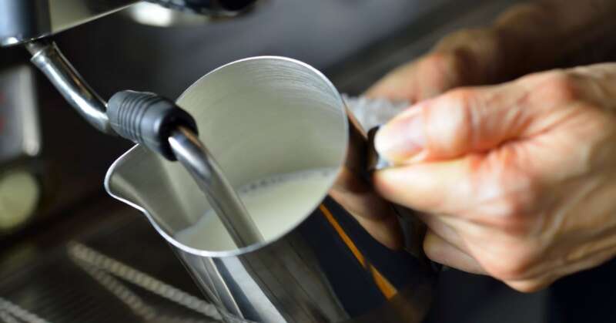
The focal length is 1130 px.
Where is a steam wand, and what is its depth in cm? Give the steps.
Pixel: (151, 134)
Edges: (33, 42), (262, 238)
Span in pixels = √((262 − 33)² + (238 − 42)²) = 301 px
Actual span ≈ 12.0 cm
Depth = focal length × actual span ÷ span in pixels = 1130 × 12.0 ÷ 301 = 45.0 cm
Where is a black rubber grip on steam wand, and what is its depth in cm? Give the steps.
Pixel: (148, 119)
Edges: (107, 105), (196, 132)
Span in pixels = √((196 − 107)² + (132 − 105)²) = 93 px
Actual span ≈ 3.6 cm
Depth = focal length × actual span ÷ span in pixels = 1130 × 3.6 ÷ 93 = 43.7 cm
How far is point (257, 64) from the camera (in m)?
0.484
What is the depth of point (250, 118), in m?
0.523
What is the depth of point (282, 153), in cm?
55.4
